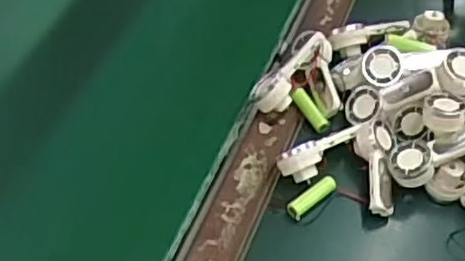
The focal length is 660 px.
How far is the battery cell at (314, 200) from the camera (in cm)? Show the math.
Opposite edges: (289, 216), (334, 179)
Real span ≈ 5.3 cm
Apparent span = √((334 − 289)² + (216 − 179)²) = 58 px
Depth = focal length × real span ÷ apparent span = 660 × 5.3 ÷ 58 = 60.3 cm
